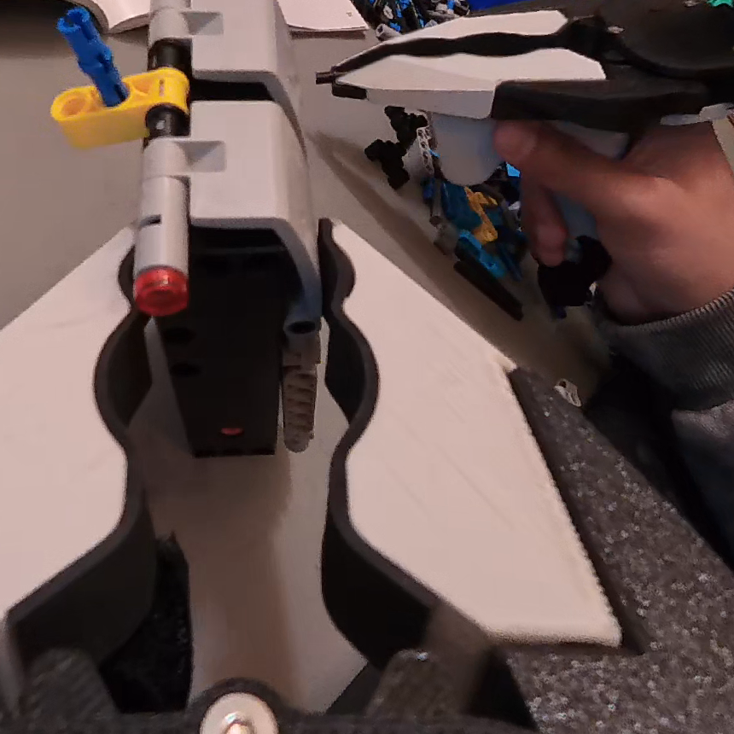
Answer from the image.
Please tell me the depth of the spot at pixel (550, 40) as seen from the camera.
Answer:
Estimated at 28.8cm.
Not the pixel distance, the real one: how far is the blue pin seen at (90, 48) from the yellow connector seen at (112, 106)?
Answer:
Around 1.1cm, point to point.
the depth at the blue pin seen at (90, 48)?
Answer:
I'd say 9.4cm.
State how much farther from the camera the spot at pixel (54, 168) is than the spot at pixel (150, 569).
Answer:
Just about 10.9cm.
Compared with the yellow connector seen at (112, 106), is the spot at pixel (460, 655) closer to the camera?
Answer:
Yes.
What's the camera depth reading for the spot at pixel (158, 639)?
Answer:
16.7cm, roughly.
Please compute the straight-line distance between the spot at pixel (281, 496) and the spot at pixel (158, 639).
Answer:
That's roughly 5.8cm.
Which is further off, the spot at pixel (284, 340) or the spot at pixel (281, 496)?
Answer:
The spot at pixel (281, 496), by depth.
